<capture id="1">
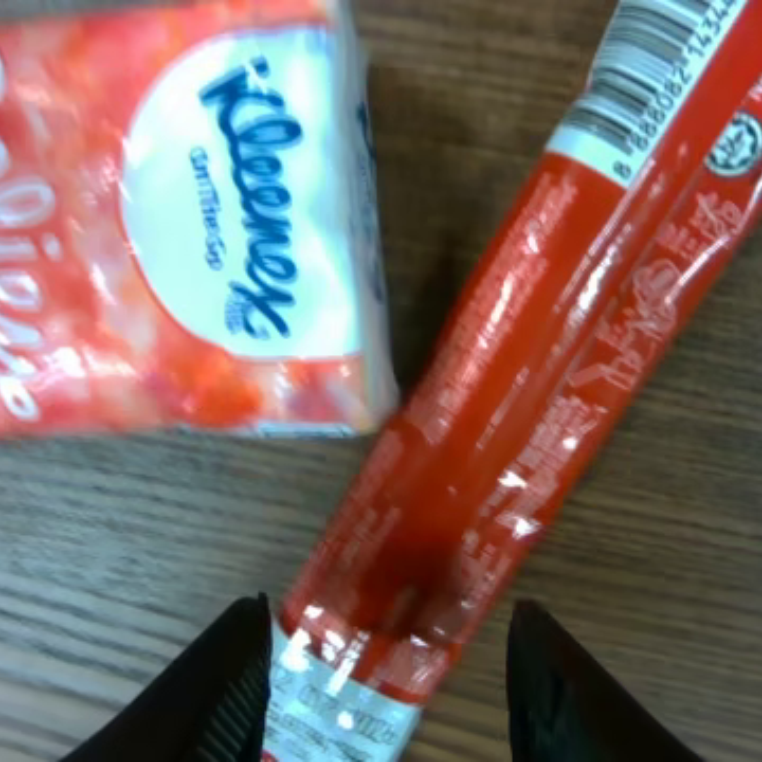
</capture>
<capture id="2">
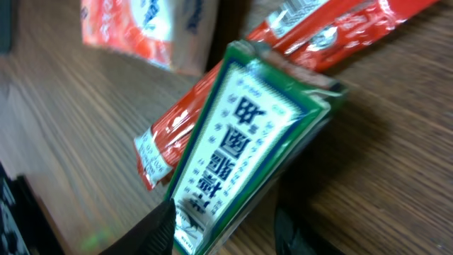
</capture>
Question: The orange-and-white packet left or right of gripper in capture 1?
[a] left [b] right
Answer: b

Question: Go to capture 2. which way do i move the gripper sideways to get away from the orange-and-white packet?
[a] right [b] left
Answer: a

